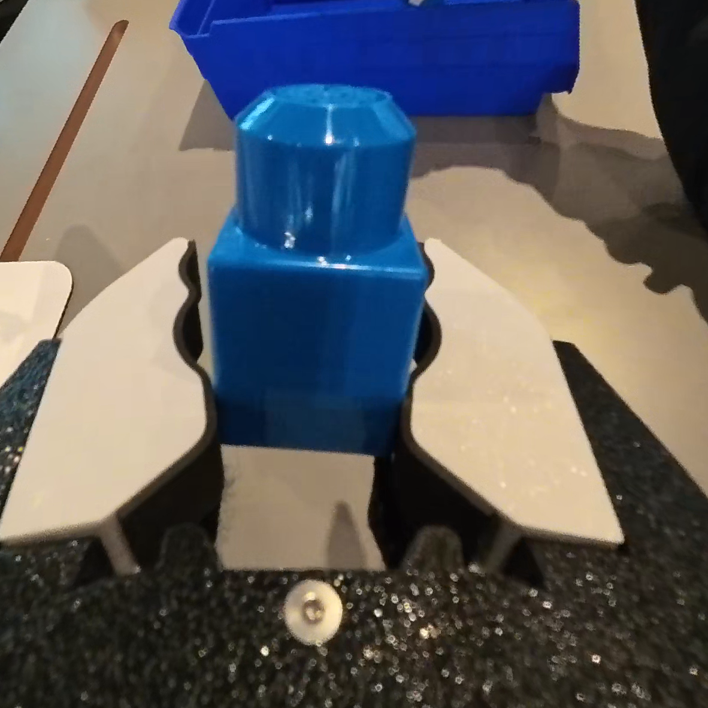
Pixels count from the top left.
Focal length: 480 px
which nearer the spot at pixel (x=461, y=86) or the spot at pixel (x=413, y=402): spot at pixel (x=413, y=402)
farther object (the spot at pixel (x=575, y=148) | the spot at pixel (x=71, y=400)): spot at pixel (x=575, y=148)
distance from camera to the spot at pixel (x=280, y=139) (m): 0.062
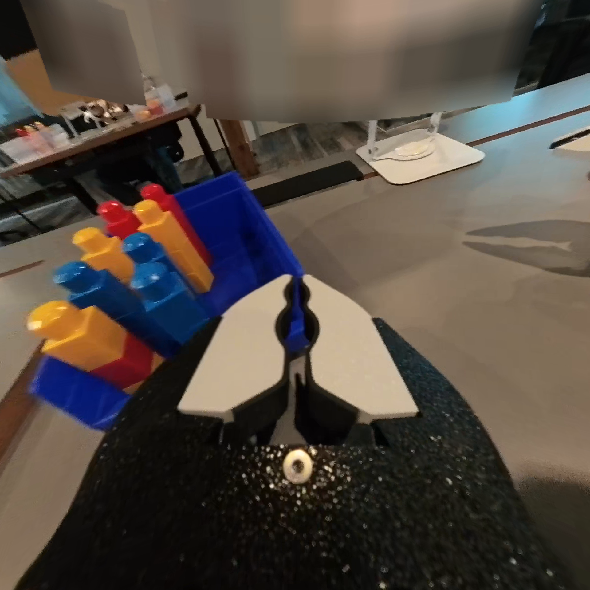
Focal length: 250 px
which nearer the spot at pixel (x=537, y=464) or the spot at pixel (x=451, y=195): spot at pixel (x=537, y=464)
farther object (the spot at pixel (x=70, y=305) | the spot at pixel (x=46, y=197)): spot at pixel (x=46, y=197)
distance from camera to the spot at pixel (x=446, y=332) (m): 0.238
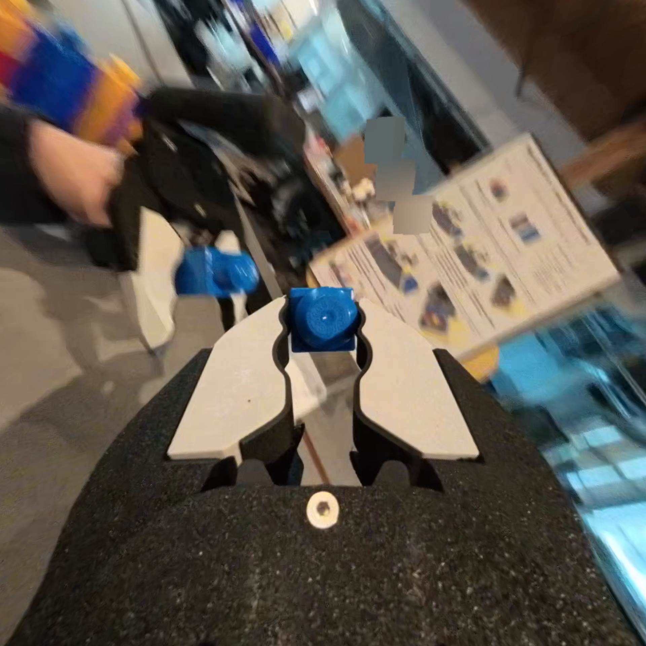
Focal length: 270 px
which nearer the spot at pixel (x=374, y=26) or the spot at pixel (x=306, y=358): spot at pixel (x=306, y=358)
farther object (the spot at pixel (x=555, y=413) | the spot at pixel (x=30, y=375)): spot at pixel (x=555, y=413)
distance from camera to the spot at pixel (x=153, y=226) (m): 0.169
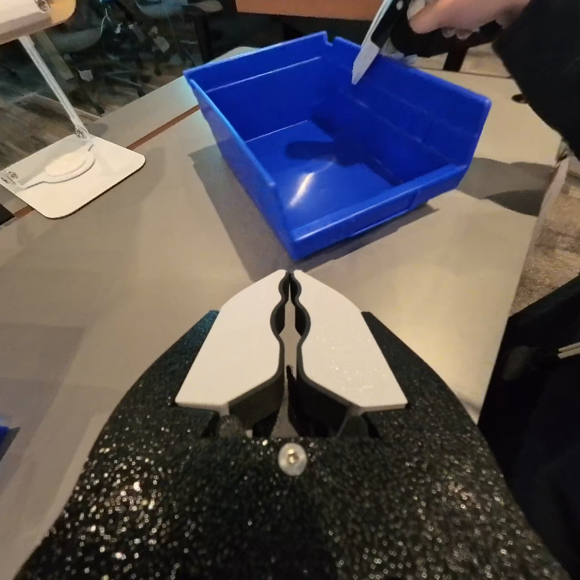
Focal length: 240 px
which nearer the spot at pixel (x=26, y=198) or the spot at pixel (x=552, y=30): spot at pixel (x=552, y=30)
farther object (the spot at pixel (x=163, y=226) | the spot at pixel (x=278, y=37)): spot at pixel (x=278, y=37)
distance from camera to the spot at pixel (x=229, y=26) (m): 1.074
